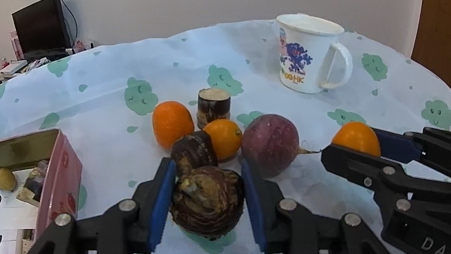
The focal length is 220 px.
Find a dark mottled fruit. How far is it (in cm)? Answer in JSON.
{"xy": [269, 145], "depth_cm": 16.2}
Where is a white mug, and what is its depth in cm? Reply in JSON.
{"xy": [309, 40], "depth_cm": 24.4}
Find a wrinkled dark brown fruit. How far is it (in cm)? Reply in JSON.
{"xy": [207, 205], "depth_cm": 9.7}
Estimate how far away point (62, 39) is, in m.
1.34
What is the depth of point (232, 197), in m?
0.10
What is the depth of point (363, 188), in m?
0.15
